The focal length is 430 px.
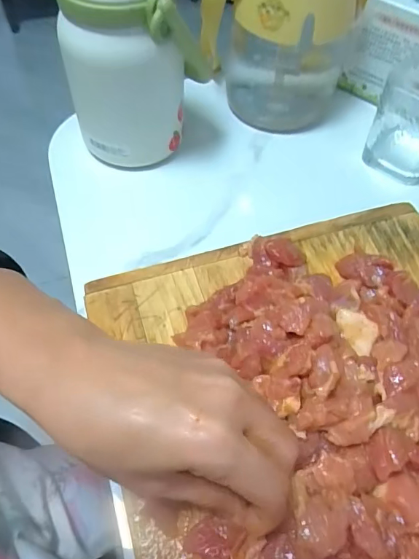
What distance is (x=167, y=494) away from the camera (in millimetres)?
186

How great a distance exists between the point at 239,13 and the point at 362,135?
16.0 centimetres

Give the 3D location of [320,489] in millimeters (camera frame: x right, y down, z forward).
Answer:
(59, 112, 216)

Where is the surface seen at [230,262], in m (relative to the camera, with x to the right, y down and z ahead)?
(0.016, -0.010, 0.325)

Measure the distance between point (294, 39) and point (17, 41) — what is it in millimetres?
1907

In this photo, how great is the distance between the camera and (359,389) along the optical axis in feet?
0.746

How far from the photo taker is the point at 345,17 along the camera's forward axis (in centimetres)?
40.9

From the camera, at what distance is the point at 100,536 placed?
423 millimetres

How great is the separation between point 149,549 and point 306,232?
24.7cm

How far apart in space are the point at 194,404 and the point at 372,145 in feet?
1.199

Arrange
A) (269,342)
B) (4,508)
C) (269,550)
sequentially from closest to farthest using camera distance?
(269,550) < (269,342) < (4,508)

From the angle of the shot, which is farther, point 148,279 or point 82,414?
point 148,279

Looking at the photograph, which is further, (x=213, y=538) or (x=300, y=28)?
(x=300, y=28)

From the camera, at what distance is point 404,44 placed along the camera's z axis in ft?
1.425

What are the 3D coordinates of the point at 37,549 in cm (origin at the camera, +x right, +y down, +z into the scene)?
(-15.7, 24.8, 36.1)

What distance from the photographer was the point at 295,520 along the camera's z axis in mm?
202

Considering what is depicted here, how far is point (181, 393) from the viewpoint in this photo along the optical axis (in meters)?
0.173

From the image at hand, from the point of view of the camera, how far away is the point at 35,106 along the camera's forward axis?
2082mm

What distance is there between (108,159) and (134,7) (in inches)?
5.16

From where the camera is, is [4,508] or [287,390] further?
[4,508]

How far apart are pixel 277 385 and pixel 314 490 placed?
0.058 metres

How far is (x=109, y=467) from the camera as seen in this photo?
0.171 metres

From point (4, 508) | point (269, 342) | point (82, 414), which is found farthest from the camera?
point (4, 508)
